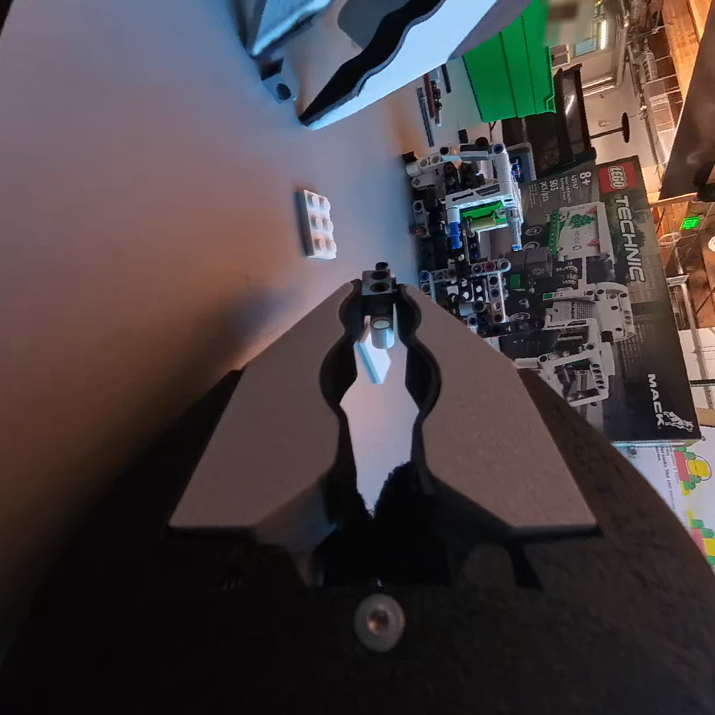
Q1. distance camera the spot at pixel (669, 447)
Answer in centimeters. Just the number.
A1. 50.1

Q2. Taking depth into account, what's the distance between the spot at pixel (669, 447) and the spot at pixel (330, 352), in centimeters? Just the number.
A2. 57.2

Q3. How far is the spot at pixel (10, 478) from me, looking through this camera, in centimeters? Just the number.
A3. 7.3

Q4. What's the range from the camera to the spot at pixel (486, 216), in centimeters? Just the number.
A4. 26.7

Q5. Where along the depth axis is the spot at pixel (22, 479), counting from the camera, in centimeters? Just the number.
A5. 7.5

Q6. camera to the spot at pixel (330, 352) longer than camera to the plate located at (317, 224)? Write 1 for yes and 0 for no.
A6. 0

